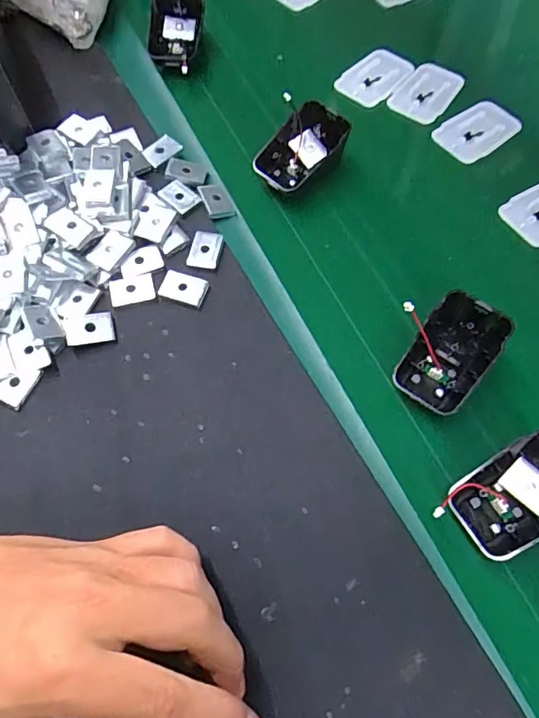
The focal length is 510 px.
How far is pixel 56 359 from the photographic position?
31.0 cm

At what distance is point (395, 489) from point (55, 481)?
189mm

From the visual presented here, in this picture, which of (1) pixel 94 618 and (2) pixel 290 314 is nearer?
(1) pixel 94 618

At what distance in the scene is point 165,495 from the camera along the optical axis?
27.8 centimetres

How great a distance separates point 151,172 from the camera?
0.376 meters

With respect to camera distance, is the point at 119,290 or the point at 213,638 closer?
the point at 213,638

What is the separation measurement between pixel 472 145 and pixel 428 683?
1.233 ft

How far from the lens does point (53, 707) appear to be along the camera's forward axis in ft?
0.578

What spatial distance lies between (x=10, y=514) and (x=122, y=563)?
3.69 inches

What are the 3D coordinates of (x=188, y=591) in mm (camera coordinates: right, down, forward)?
(-34, 97, 212)

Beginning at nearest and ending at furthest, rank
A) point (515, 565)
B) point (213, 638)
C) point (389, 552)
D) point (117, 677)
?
point (117, 677) → point (213, 638) → point (389, 552) → point (515, 565)

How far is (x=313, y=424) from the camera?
0.296 m

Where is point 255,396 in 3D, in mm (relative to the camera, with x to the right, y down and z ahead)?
(-8, 23, 302)

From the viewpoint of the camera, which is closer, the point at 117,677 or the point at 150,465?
the point at 117,677

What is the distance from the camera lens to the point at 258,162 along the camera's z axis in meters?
0.372

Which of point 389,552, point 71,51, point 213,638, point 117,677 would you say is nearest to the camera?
point 117,677

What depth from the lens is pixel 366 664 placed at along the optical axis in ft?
0.793

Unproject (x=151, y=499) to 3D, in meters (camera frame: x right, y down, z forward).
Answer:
(-0.065, 0.077, 0.277)

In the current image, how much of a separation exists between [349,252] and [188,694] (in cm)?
28.2

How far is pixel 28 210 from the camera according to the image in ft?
1.074

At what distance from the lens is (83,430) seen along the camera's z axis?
29.4 centimetres

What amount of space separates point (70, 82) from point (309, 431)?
362 millimetres

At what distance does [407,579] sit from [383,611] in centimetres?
2.0
